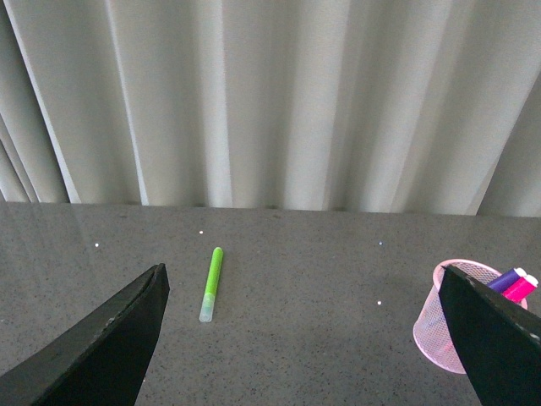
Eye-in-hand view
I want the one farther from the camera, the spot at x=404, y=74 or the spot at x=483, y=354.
spot at x=404, y=74

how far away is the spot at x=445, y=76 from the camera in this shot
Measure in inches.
21

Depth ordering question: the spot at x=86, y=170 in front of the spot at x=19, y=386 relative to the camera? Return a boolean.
false

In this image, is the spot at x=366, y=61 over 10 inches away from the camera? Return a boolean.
true

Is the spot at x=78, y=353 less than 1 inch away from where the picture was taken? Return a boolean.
false

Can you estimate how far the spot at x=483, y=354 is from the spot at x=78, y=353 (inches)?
4

